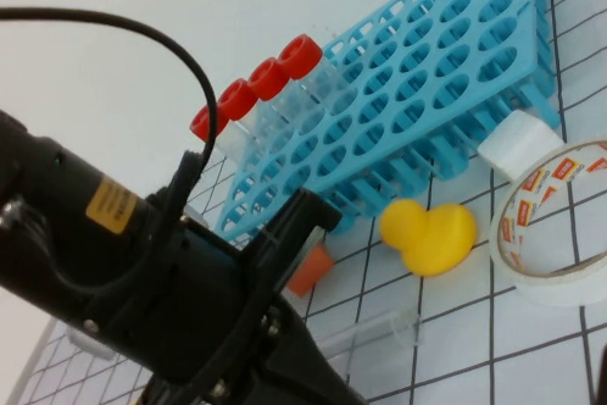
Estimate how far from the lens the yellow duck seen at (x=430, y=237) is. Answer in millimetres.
407 millimetres.
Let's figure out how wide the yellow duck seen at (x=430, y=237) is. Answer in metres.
0.037 metres.
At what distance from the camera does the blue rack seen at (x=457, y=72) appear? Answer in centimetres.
44.1 centimetres.
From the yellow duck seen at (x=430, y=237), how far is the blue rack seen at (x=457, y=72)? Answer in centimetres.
10.5 centimetres.
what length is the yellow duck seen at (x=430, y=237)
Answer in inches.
2.1 inches.
